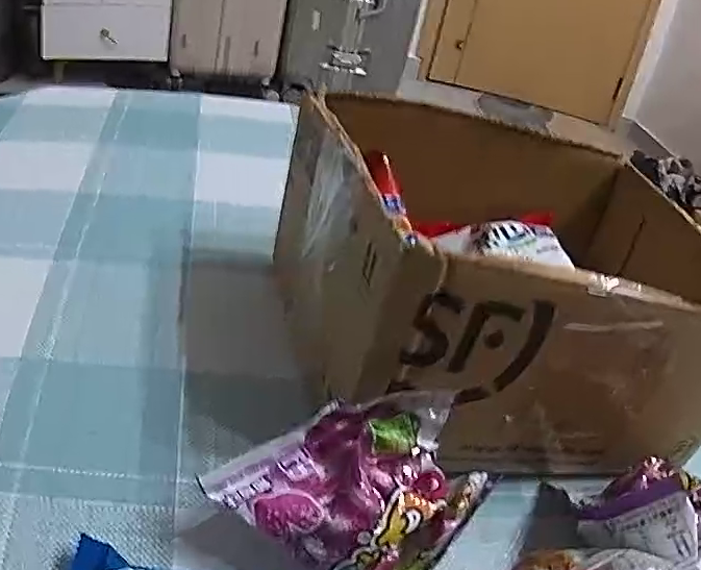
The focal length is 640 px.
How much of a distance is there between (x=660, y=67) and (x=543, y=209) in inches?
98.53

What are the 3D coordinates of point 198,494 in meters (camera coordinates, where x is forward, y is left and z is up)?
(0.227, 0.056, -0.078)

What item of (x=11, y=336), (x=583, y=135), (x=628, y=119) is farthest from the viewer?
(x=628, y=119)

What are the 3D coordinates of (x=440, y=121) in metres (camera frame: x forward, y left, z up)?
(0.329, -0.048, 0.086)

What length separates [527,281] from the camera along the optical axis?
8.00 inches

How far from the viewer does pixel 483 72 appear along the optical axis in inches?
93.05

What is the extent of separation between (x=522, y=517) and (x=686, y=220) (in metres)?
0.180

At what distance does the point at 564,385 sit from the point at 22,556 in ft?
0.684

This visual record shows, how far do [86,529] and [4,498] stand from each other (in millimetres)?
35

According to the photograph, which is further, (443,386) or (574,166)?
(574,166)

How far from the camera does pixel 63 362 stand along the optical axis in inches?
10.32

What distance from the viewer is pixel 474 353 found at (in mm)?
217

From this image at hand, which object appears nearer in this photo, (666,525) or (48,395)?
(666,525)

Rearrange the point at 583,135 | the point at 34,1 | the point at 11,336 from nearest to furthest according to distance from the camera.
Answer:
the point at 11,336 → the point at 34,1 → the point at 583,135

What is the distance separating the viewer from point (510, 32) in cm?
227.4

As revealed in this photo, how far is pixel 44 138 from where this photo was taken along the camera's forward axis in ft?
1.407

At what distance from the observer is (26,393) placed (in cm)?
24.2

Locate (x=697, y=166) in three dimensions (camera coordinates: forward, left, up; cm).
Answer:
(217.4, -133.4, 49.5)

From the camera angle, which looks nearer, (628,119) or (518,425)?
(518,425)

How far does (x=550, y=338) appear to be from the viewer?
219 millimetres

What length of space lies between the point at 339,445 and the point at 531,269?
85mm

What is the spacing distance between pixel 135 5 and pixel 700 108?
6.529ft

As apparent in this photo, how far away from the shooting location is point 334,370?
0.246m
